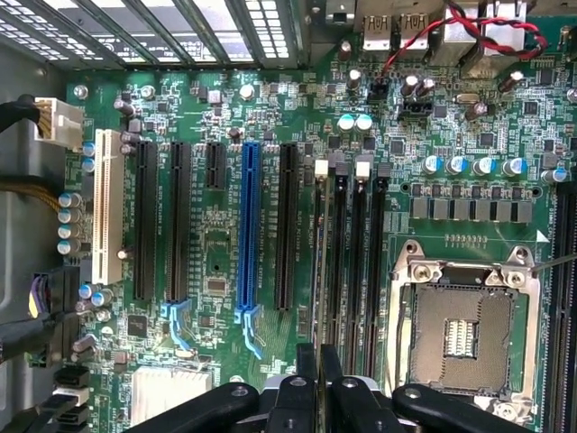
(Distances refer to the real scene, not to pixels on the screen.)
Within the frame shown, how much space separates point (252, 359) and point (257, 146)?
120 mm

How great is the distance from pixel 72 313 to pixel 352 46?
0.22 m

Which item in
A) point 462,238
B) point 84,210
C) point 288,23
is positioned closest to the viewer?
point 288,23

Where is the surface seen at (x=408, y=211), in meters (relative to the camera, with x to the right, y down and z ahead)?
(0.065, -0.005, 0.191)

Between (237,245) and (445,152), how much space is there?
4.90 inches

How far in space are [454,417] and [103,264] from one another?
0.596 feet

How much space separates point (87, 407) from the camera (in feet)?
0.70

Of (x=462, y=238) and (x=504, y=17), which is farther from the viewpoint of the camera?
(x=462, y=238)

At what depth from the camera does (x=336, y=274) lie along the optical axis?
19.4 cm

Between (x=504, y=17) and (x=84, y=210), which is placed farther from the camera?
(x=84, y=210)

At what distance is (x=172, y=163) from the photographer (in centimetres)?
19.5

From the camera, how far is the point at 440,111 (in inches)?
7.40

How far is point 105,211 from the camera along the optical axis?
19.4 centimetres

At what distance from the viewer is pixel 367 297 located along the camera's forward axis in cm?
19.3

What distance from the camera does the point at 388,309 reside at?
0.634ft

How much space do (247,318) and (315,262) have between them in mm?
47

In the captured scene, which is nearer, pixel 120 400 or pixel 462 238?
pixel 462 238

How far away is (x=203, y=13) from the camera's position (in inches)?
5.80

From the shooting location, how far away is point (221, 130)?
20.2 cm

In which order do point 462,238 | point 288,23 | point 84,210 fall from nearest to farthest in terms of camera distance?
1. point 288,23
2. point 462,238
3. point 84,210

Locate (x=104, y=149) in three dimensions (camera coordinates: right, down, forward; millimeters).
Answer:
(-101, -39, 194)

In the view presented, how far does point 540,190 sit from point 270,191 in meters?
0.14

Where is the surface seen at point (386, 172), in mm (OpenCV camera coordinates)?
(48, -24, 174)
